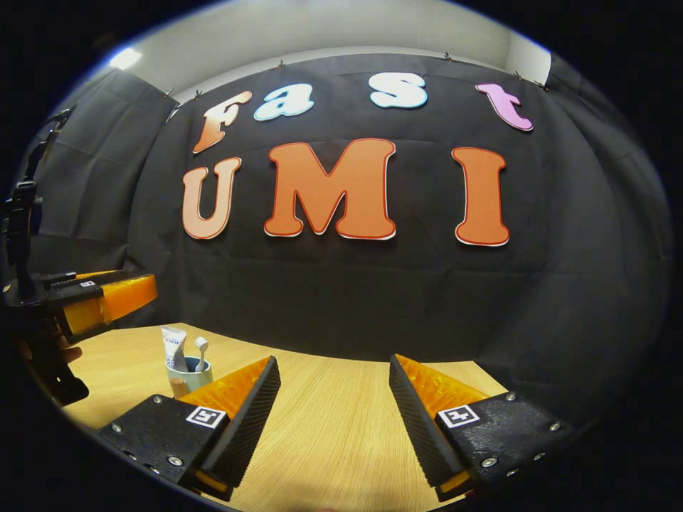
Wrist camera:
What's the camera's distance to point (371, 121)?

Maybe 21.3in.

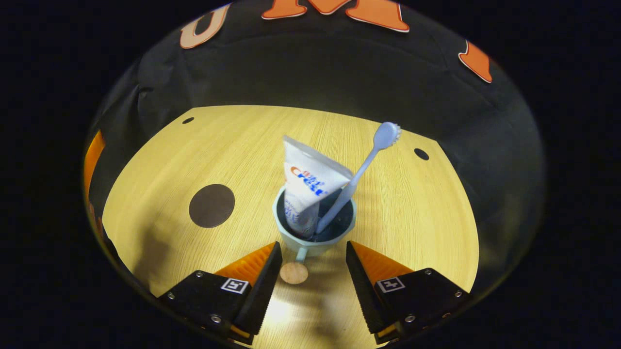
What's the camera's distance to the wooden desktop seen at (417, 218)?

Maybe 8.5in.

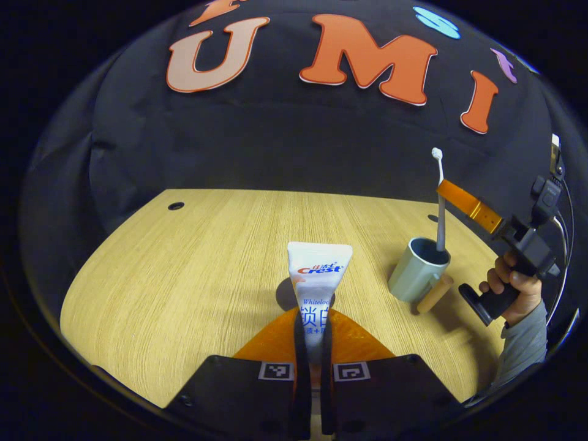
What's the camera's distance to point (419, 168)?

Maybe 25.4in.

